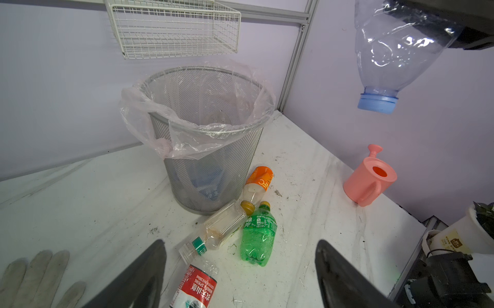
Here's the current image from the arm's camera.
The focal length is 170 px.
Keeping the gripper fixed, to line up with it the green bottle would have to be pushed in this view to the left.
Horizontal direction the red label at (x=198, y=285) must be moved in the image to align with the gripper: right.
Vertical direction in the photo, the green bottle to the red label: down.
